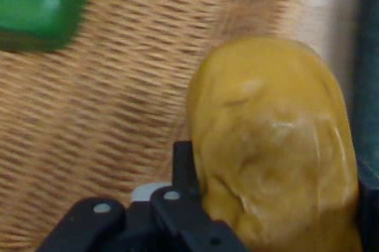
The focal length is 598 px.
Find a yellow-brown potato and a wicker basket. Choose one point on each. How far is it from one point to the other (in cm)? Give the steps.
Yellow-brown potato: at (273, 148), depth ≈ 15.2 cm
Wicker basket: at (143, 14), depth ≈ 35.4 cm
Gap in the image plane ≈ 7.5 cm
Depth gap = 35.4 − 15.2 = 20.2 cm
Straight-line distance = √(gap in the image plane² + depth gap²) = √(7.5² + 20.2²) = 21.5 cm
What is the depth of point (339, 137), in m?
0.16
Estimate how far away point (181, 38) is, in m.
0.35
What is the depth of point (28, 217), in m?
0.34
